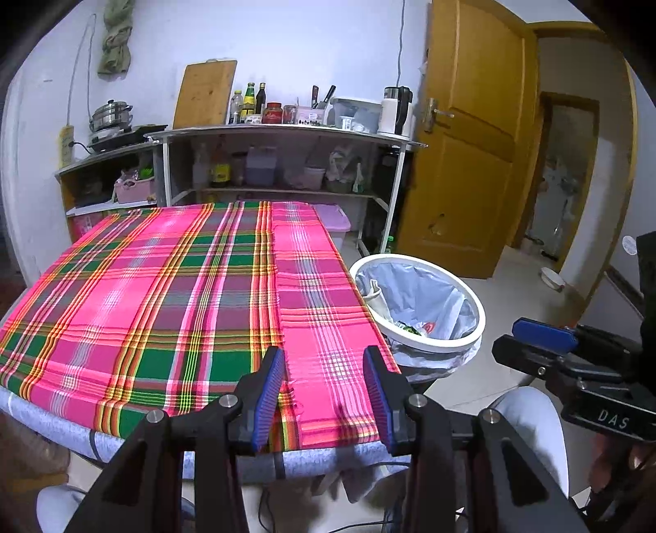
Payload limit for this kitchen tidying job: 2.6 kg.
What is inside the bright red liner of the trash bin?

The liner is bluish-grey, not red; it holds some trash.

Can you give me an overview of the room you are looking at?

A table covered with a colourful plaid cloth fills the foreground, with a lined trash bin beside it. Behind it, a metal shelf against a white wall holds bottles, containers and a cutting board. A wooden door stands open on the right, leading to another area.

How much distance lies between point 431,296 and point 243,212, point to point (mm)? Roughly is fine.

440

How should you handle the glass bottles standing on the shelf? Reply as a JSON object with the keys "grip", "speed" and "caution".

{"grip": "gentle but firm around the body", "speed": "slow", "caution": "keep upright and avoid knocking neighbouring items"}

Give me the depth of the pink plaid cloth at pixel 172,295. Answer in mm. Roughly is fine.

271

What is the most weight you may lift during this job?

2.6 kg

which one is more distant the yellow door at pixel 467,164 or the white trash bin at pixel 475,303

yellow door

